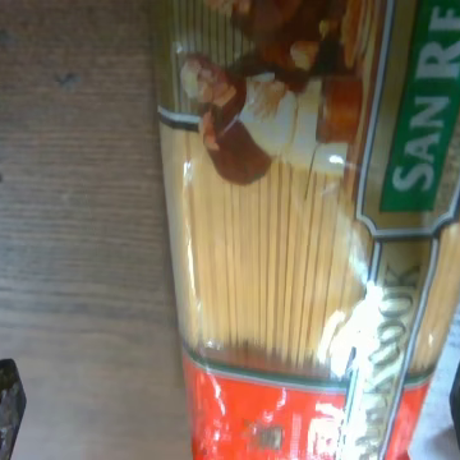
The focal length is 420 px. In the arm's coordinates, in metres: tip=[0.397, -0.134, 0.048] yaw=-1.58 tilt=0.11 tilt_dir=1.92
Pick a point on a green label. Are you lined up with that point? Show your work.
Green label: at (446, 24)
Going straight down, the gripper lands at: (249, 311)
Gap right in the image ~ 0.036 m
Gap up in the image ~ 0.073 m
Image right, in the arm's axes = (cos(yaw), sin(yaw)) = (cos(-1.58), sin(-1.58)) = (-0.009, -1.000)
Image up, in the arm's axes = (-sin(yaw), cos(yaw)) = (1.000, -0.009)
Move = gap right * image right + gap up * image up = 0.036 * (-0.009, -1.000) + 0.073 * (1.000, -0.009) = (0.073, -0.037) m
Goal = tip + move = (0.397, -0.134) + (0.073, -0.037) = (0.470, -0.171) m
Length of the move = sqrt(0.073**2 + (-0.037)**2) = 0.082 m
Lined up (within 0.02 m)? 0.082 >= 0.02, so no
